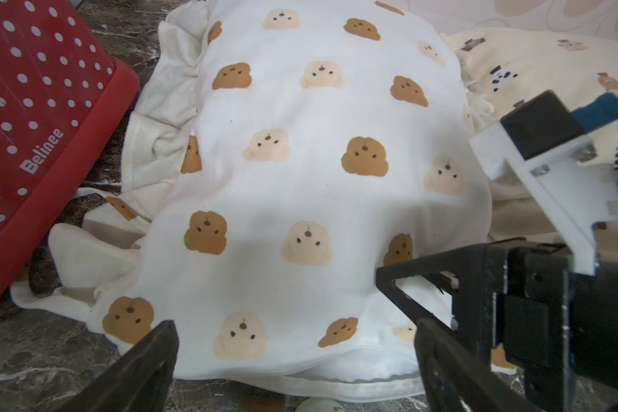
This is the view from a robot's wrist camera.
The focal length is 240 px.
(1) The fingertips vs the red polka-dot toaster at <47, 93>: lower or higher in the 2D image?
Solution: Lower
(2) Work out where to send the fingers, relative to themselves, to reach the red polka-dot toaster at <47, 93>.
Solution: Left 215 millimeters, up 73 millimeters, forward 159 millimeters
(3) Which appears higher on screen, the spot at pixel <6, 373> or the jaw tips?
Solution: The jaw tips
